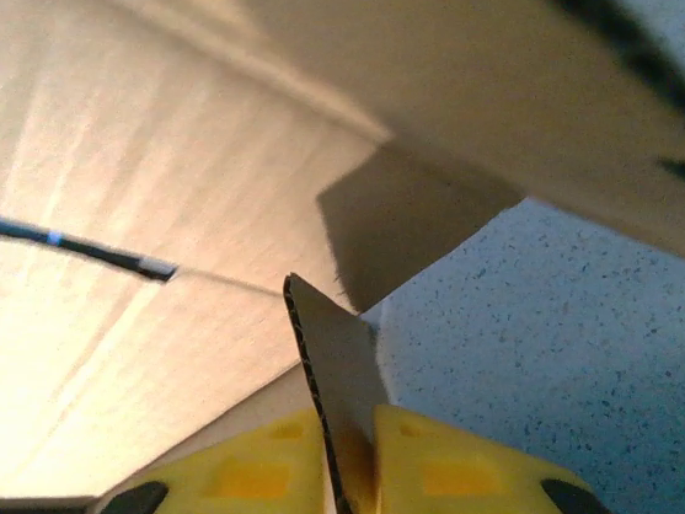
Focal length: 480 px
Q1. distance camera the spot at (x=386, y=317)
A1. 368 mm

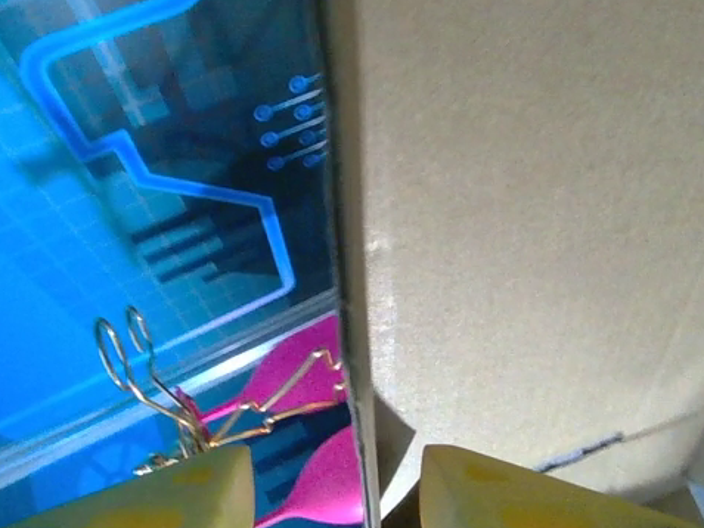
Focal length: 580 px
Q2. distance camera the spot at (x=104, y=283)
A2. 632 mm

